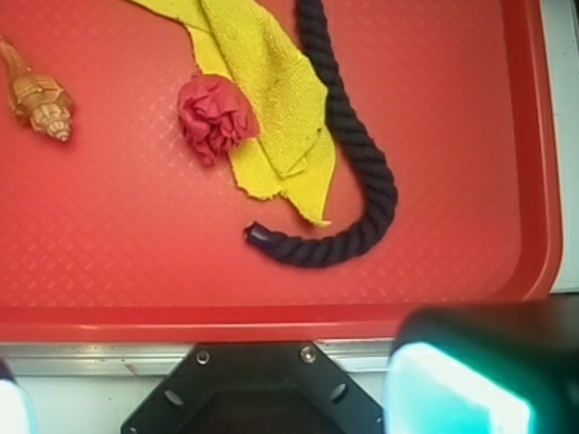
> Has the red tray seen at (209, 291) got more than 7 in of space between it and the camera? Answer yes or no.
yes
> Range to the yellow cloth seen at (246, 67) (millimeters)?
304
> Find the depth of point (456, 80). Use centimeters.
33.5
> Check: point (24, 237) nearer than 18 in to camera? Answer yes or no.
yes
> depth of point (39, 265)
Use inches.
11.3
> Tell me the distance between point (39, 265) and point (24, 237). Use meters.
0.020
